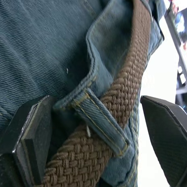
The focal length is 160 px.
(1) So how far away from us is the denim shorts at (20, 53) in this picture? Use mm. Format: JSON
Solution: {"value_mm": 87}
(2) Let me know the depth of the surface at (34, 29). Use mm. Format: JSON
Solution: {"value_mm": 99}
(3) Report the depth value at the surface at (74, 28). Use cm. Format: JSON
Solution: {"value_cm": 13.1}
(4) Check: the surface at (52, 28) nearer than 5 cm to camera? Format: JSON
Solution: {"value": false}
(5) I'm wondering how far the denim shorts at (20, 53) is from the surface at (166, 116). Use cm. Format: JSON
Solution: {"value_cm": 8.1}
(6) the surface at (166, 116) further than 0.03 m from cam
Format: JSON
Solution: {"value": true}
